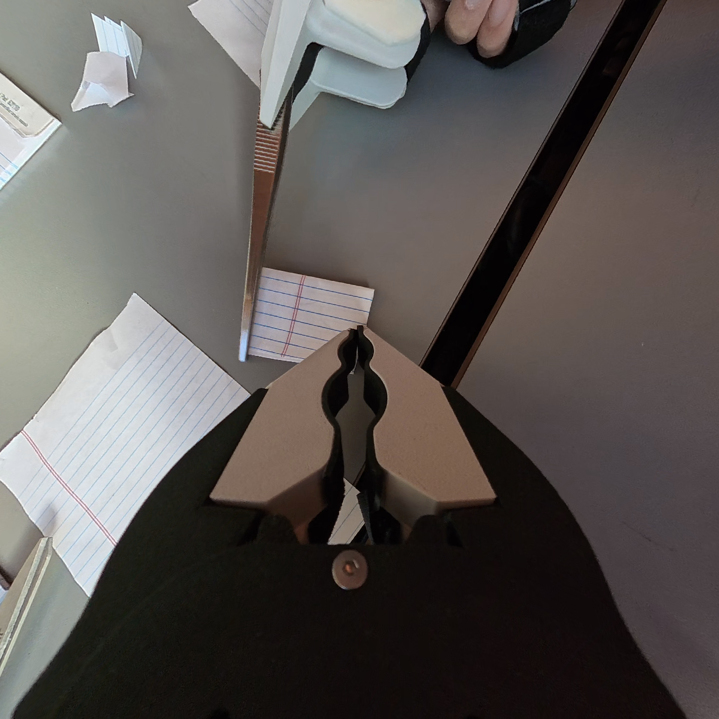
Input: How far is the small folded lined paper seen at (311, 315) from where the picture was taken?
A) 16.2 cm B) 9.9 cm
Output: A
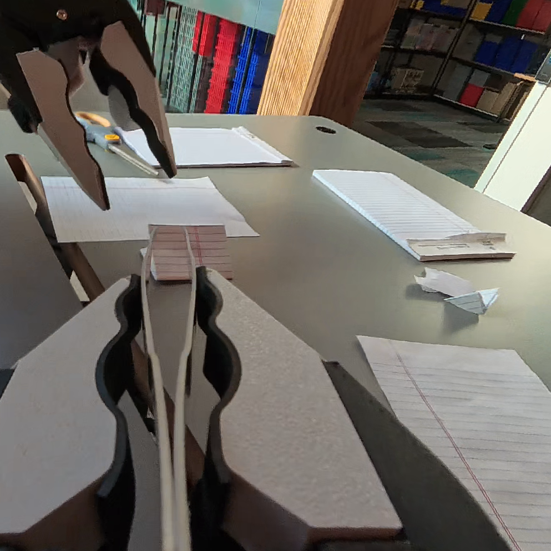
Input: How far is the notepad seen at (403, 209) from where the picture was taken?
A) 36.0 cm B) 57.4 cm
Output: B
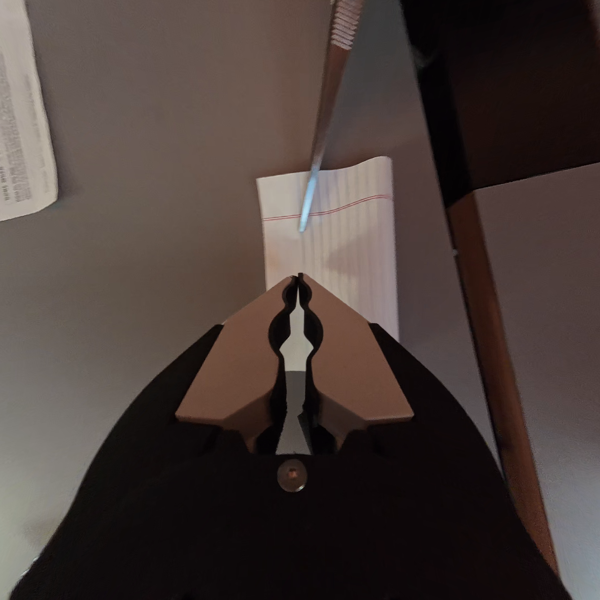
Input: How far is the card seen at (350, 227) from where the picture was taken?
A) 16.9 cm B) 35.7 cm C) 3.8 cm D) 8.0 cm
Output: A
